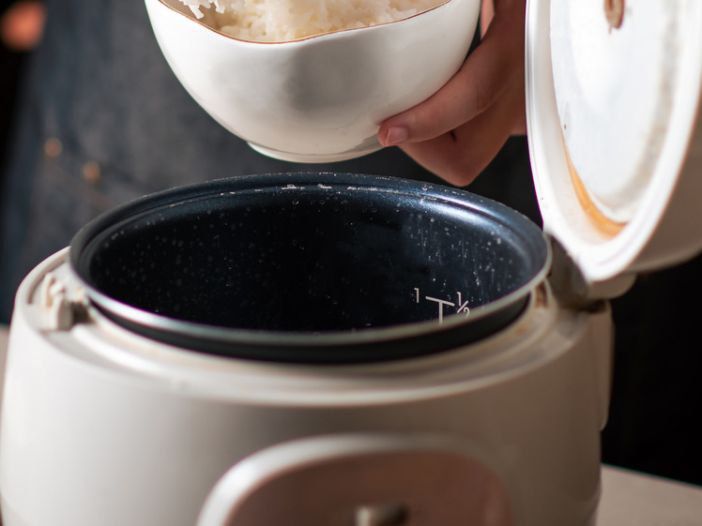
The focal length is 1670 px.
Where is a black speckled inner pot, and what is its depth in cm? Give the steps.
Location: (312, 268)
Edges: (69, 259), (547, 268)
Size in pixels = sqrt((547 - 69)^2 + (268 - 259)^2) = 478 px
Real size ≈ 20.0 cm
Distance from the camera = focal length * real size / size in pixels = 1670 * 20.0 / 478 = 69.9 cm
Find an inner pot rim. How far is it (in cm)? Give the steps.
Location: (316, 340)
Edges: (72, 268), (541, 281)
Size in pixels = sqrt((541 - 72)^2 + (281 - 268)^2) = 469 px
Real size ≈ 16.1 cm
Distance from the camera = focal length * real size / size in pixels = 1670 * 16.1 / 469 = 57.3 cm
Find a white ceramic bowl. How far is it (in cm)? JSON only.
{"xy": [334, 64], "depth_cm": 68.4}
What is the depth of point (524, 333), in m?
0.591
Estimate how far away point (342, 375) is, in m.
0.561
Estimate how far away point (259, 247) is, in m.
0.709
